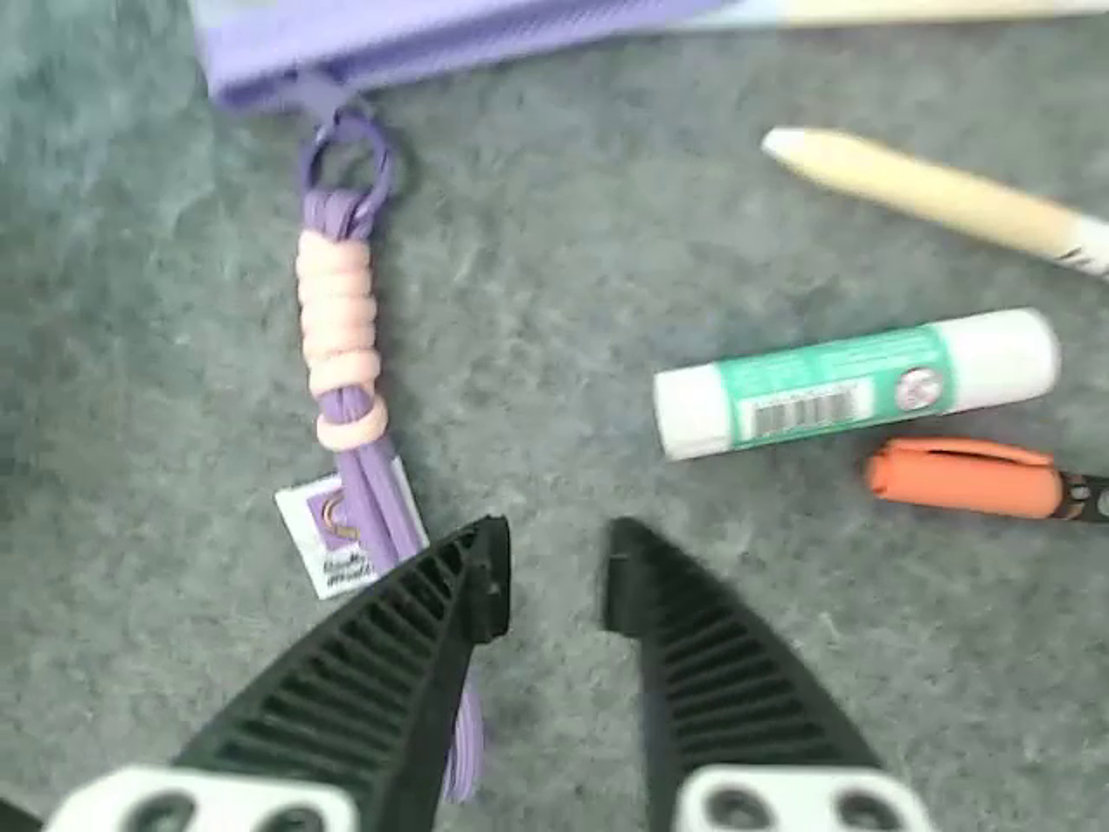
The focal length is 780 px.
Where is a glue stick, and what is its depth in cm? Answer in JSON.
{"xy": [858, 380], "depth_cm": 16.7}
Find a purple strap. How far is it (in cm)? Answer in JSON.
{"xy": [338, 331], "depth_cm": 17.3}
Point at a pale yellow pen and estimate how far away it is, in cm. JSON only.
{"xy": [934, 191], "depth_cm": 17.2}
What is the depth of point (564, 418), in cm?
18.7
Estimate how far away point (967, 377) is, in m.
0.17
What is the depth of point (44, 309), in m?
0.18
